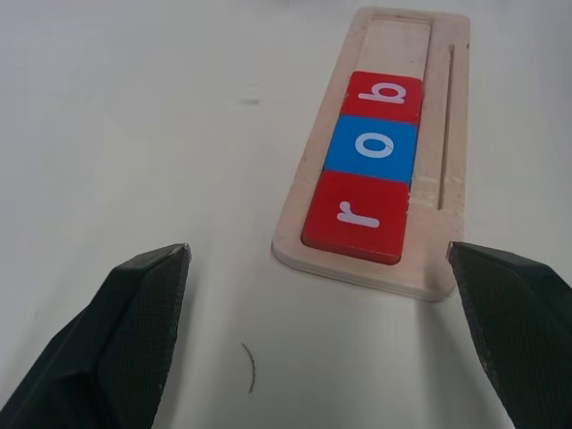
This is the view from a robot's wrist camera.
- What is the depth value of point x=488, y=245?
A) 13.0 cm
B) 34.4 cm
C) 56.2 cm
D) 21.1 cm
- A) 13.0 cm
- Please determine how far apart point x=318, y=376 and point x=481, y=160 are.
A) 10.8 cm
B) 19.8 cm
C) 5.9 cm
- A) 10.8 cm
- Find the distance between point x=443, y=91 and the camera.
A) 16.9 cm
B) 53.1 cm
C) 94.1 cm
D) 29.9 cm
- A) 16.9 cm
- Depth check: is point x=61, y=271 in front of point x=318, y=376 from the camera's point of view?
A) Yes
B) No
- B) No
